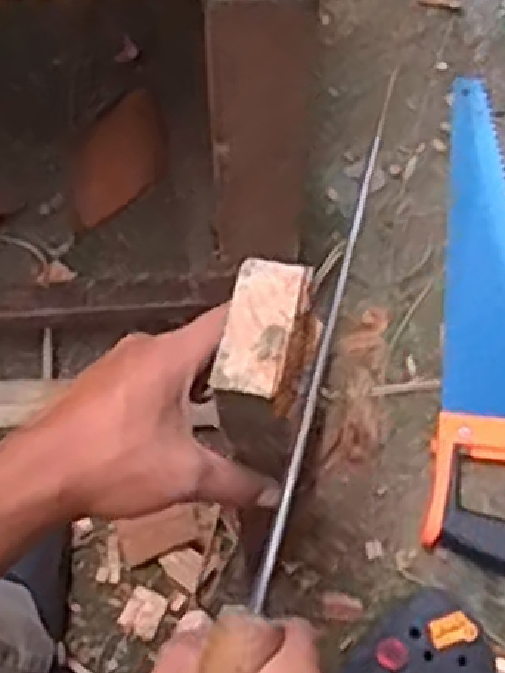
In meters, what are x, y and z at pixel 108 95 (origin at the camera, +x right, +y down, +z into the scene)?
(-0.123, -0.208, 0.874)

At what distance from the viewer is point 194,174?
2.770ft

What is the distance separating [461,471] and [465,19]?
0.420m

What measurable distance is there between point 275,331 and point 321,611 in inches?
15.78

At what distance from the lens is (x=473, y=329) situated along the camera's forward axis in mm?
817

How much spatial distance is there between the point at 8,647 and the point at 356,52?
0.575 m

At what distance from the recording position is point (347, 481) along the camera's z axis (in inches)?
30.70

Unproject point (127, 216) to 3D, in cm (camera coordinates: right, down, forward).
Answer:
(-10.4, -10.1, 85.2)

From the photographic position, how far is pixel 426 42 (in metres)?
0.911

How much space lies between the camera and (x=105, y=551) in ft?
2.498

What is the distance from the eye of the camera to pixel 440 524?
75.5cm

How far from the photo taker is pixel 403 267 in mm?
839

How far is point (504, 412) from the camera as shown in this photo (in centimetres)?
79.2

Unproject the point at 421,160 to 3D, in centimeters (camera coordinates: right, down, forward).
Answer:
(14.4, -15.1, 87.1)

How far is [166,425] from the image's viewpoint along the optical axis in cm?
47.3

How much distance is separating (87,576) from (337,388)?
0.232 metres
